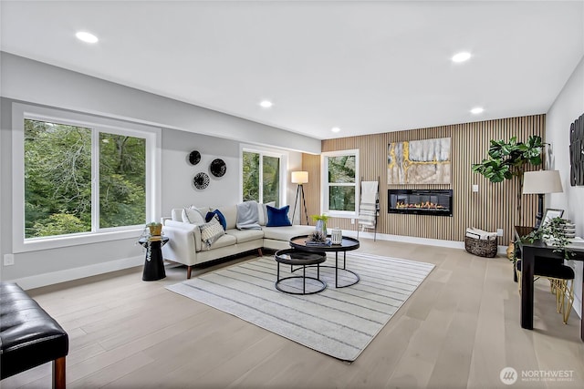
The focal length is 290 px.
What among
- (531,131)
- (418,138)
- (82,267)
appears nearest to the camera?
(82,267)

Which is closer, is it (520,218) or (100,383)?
(100,383)

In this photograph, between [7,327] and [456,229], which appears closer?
[7,327]

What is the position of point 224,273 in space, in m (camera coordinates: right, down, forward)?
(-0.94, 1.10, 4.04)

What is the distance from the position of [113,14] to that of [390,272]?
4088mm

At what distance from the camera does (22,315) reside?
164 centimetres

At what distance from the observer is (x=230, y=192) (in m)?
5.81

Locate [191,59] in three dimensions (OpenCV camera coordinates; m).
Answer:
(-1.00, -1.34, 2.91)

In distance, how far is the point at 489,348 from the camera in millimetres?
2182

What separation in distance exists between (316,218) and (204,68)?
2.26 m

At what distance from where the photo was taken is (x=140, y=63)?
9.81 ft

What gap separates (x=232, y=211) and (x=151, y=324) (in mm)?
2835

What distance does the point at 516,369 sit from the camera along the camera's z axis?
76.3 inches

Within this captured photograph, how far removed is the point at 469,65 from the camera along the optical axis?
2.97 m

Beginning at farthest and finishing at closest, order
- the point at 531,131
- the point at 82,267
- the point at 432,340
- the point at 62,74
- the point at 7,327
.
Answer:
the point at 531,131 > the point at 82,267 > the point at 62,74 > the point at 432,340 > the point at 7,327

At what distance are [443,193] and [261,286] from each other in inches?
170

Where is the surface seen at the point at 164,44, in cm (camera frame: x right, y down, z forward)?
(-113, -133, 259)

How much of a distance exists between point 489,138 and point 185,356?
5916mm

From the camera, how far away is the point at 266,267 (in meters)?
4.37

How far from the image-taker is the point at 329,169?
25.3 ft

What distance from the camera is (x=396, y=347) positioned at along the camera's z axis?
220 centimetres

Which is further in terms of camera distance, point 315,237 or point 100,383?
point 315,237

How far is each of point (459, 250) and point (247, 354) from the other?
483cm
